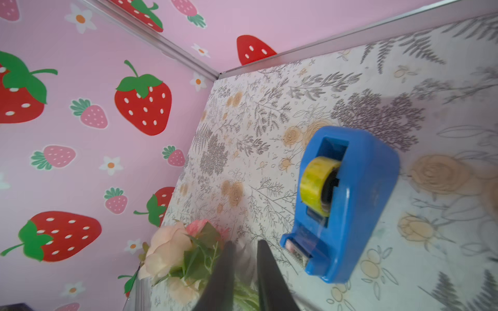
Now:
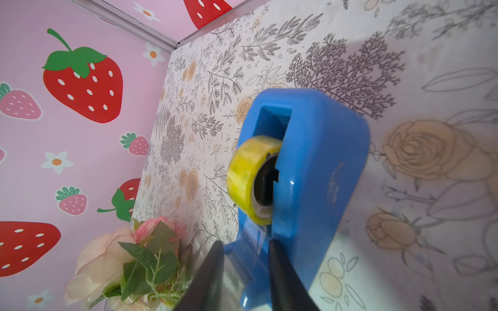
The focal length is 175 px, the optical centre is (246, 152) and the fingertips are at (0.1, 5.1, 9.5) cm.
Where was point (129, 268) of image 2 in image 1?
[188, 255]
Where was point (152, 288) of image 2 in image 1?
[210, 272]
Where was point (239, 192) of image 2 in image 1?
[312, 191]
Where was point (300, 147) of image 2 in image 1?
[355, 165]
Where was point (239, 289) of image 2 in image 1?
[303, 261]
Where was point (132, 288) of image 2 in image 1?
[189, 273]
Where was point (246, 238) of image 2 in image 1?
[305, 229]
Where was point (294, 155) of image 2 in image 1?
[351, 170]
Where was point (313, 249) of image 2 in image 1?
[358, 239]
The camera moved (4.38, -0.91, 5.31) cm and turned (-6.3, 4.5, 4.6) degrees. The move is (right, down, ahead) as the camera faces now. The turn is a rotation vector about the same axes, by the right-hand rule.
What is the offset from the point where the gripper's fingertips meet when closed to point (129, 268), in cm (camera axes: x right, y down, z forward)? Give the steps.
Match in image 1: (188, 255)
Lens distortion: small
With the camera's turn undone = (188, 255) rotated by (6.3, -4.5, -4.6) degrees = (184, 238)
Parallax in x = 184 - 129 = 55 px
Pixels from centre = 184 - 246 = -62 px
Depth = (focal length * move right - pixels from centre * move ahead) / parallax = (175 * 4.38 - (-62) * 5.31) / 55 = (766.5 - (-329.22)) / 55 = 1095.72 / 55 = 19.9 cm
Right of the camera: about -13.3 cm
Down from the camera: about 12.3 cm
Offset = (right, down, depth) - fingertips = (-13.3, 12.3, 19.9) - (0.1, 5.1, 9.5) = (-13.4, 7.2, 10.4) cm
Between the fingers? no
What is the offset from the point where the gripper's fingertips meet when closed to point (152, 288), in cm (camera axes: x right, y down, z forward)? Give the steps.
Match in image 1: (210, 272)
Lens distortion: small
With the camera's turn undone = (210, 272) rotated by (6.3, -4.5, -4.6) degrees = (207, 250)
Parallax in x = 207 - 152 = 55 px
Pixels from centre = 207 - 246 = -39 px
Depth = (focal length * move right - pixels from centre * move ahead) / parallax = (175 * 4.38 - (-39) * 5.31) / 55 = (766.5 - (-207.09)) / 55 = 973.59 / 55 = 17.7 cm
Right of the camera: about -9.5 cm
Down from the camera: about 12.8 cm
Offset = (right, down, depth) - fingertips = (-9.5, 12.8, 17.7) - (0.1, 5.1, 9.5) = (-9.6, 7.7, 8.2) cm
Between the fingers? no
